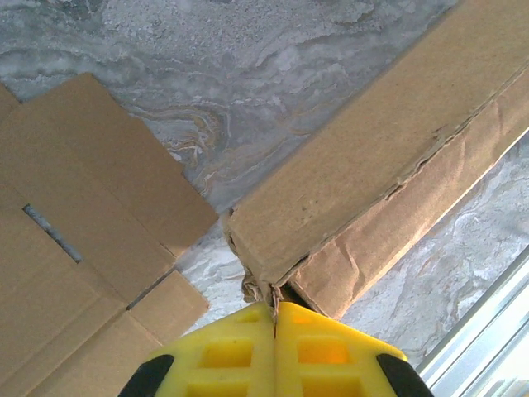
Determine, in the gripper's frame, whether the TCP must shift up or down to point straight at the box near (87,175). down
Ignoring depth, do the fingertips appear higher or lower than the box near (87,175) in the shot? lower
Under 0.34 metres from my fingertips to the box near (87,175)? yes
